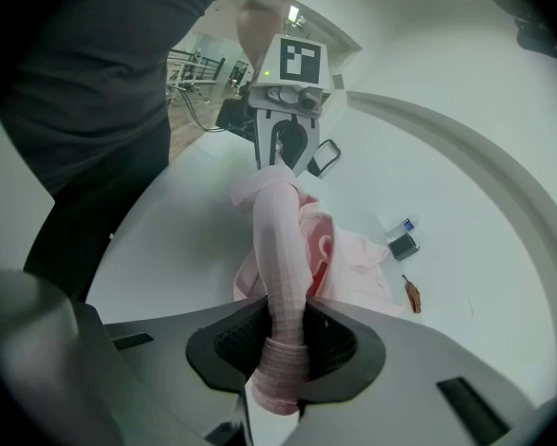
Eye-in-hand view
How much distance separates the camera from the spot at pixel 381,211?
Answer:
0.796 m
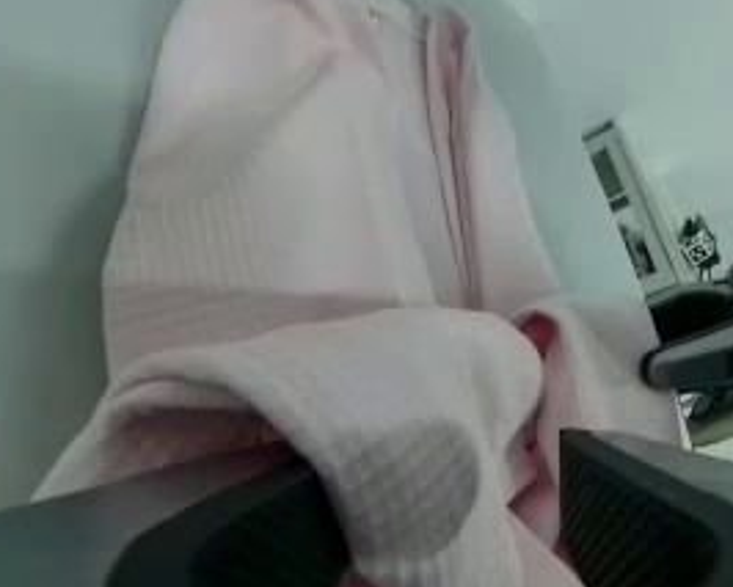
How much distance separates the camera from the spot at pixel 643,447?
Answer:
0.072 m
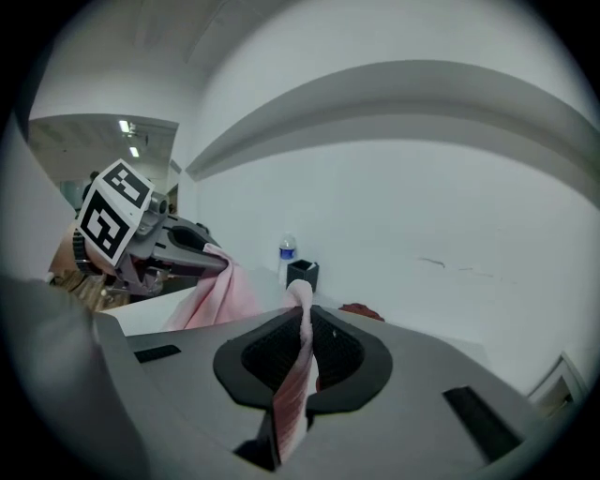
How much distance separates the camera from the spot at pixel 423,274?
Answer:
0.325 m
